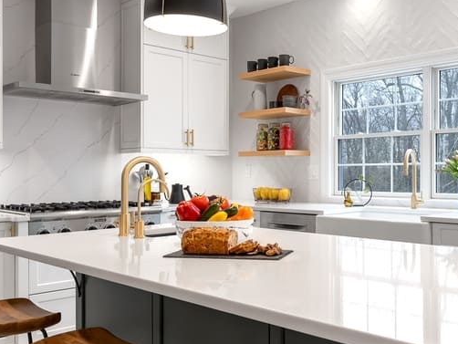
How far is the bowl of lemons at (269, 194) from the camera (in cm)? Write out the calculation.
Endpoints: (253, 194), (291, 194)
Real size ≈ 33.1 cm
Apparent size = 291 − 253 = 38 px
Focal length ≈ 570 px
Distance from the camera = focal length × real size ÷ apparent size = 570 × 33.1 ÷ 38 = 496.5 cm
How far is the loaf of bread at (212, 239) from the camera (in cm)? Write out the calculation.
Endpoints: (180, 241), (238, 241)
Real size ≈ 19.9 cm
Apparent size = 238 − 180 = 58 px
Distance from the camera = focal length × real size ÷ apparent size = 570 × 19.9 ÷ 58 = 195.6 cm
